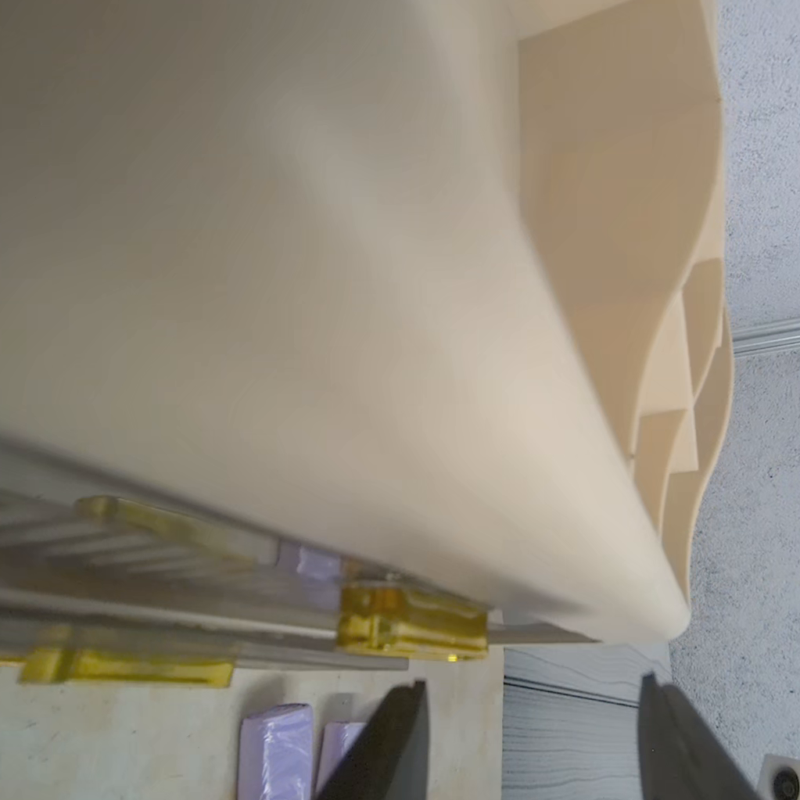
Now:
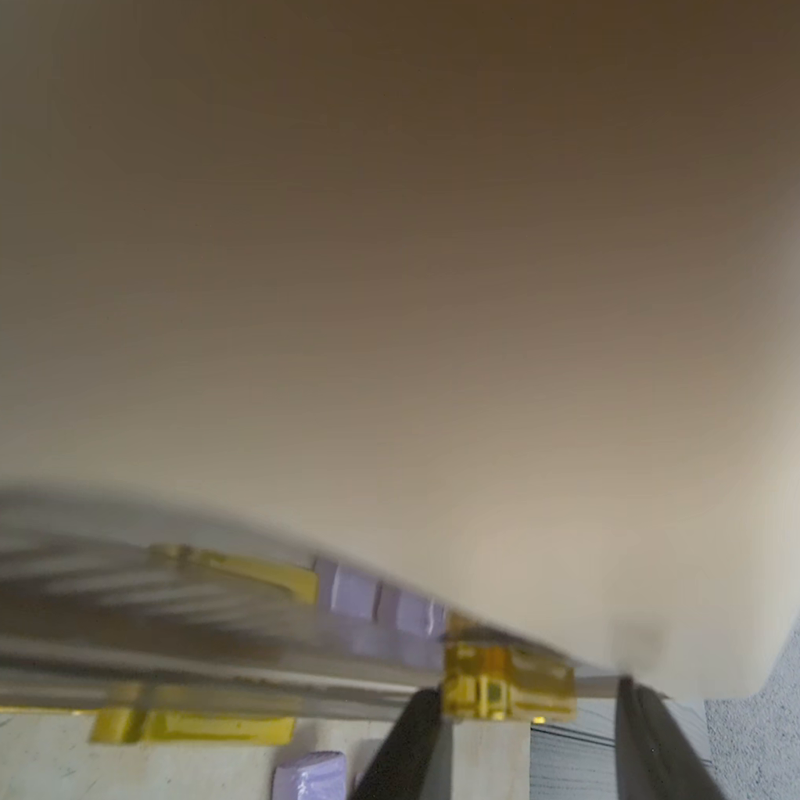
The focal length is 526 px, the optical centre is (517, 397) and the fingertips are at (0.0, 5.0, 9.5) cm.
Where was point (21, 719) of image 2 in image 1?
out of view
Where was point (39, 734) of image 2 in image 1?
out of view
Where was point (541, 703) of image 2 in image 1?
[438, 639]
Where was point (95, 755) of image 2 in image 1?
[56, 708]
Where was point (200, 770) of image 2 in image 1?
[165, 721]
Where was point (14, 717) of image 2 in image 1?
out of view
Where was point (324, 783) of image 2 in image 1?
[291, 733]
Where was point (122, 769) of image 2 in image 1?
[85, 721]
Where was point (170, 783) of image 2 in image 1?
[135, 734]
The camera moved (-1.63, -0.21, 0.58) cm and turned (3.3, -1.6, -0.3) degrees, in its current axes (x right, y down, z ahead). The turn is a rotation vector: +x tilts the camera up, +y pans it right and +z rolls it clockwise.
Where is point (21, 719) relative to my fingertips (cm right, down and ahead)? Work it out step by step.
Same point in image 1: out of view, so can't triangulate
Depth by eye ≈ 18.9 cm
Right of the camera ≈ -18.0 cm
Down from the camera ≈ 10.8 cm
Offset = (right, down, depth) - fingertips = (-18.0, 10.8, 18.9) - (0.0, 5.0, 9.5) = (-18.0, 5.8, 9.4) cm
Would the fingertips close on that exact spot? no
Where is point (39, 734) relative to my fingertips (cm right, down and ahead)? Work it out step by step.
Same point in image 1: out of view, so can't triangulate
Depth by eye ≈ 19.3 cm
Right of the camera ≈ -17.7 cm
Down from the camera ≈ 11.6 cm
Offset = (right, down, depth) - fingertips = (-17.7, 11.6, 19.3) - (0.0, 5.0, 9.5) = (-17.7, 6.6, 9.8) cm
Would the fingertips close on that exact spot? no
